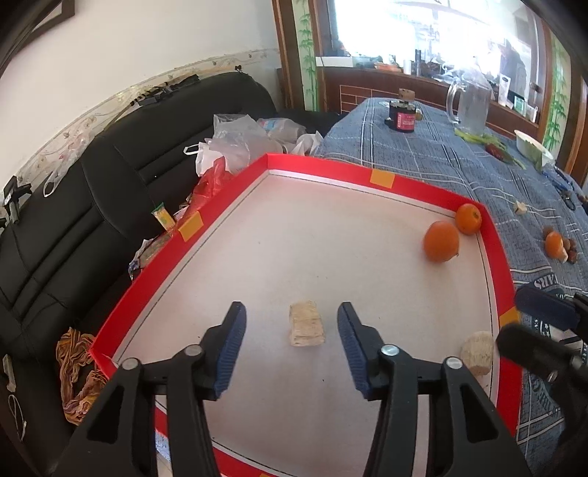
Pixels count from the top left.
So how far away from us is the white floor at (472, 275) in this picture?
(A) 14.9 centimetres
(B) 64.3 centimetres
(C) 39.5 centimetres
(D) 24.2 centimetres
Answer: (A) 14.9 centimetres
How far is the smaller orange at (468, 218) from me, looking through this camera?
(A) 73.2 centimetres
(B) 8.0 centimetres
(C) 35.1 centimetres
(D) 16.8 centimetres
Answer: (D) 16.8 centimetres
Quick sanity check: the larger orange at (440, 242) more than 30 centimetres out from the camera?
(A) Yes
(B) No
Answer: (B) No
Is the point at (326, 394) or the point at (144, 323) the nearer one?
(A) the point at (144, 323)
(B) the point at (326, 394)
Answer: (B) the point at (326, 394)
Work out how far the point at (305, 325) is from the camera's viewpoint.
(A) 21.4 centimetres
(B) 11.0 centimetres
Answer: (B) 11.0 centimetres
